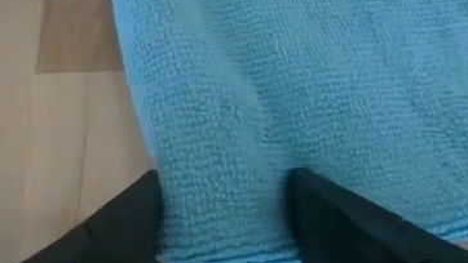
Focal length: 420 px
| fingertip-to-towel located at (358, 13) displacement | 3.8 centimeters to the right, 4.0 centimeters up and 2.5 centimeters forward |
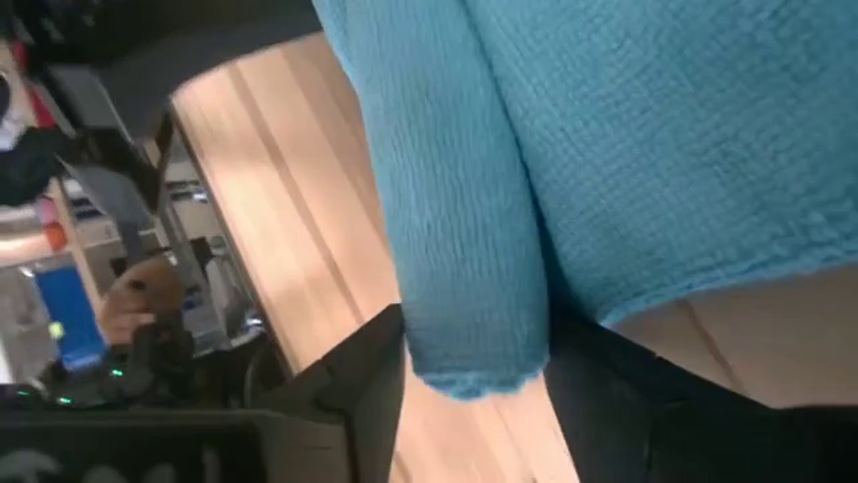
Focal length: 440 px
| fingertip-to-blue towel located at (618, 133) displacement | 2.3 centimeters to the right, 4.7 centimeters up and 1.6 centimeters back |
